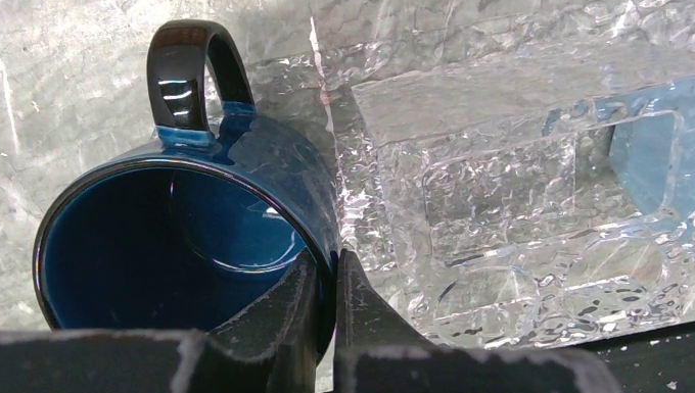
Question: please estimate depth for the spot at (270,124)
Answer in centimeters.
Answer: Approximately 16.5 centimeters.

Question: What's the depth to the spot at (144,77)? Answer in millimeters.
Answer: About 191 millimeters.

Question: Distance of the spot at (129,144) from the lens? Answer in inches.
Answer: About 8.0 inches from the camera.

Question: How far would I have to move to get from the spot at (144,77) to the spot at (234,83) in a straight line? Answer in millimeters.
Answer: Around 55 millimeters.

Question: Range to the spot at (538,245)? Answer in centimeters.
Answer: Its depth is about 14.2 centimeters.

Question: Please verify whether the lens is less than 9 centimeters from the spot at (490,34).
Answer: No.

